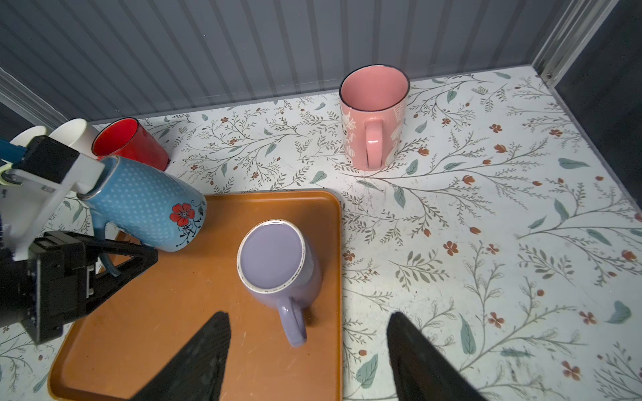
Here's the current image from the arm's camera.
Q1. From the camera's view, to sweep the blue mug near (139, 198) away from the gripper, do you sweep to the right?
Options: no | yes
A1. no

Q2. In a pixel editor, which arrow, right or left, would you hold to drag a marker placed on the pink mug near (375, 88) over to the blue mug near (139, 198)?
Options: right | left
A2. left

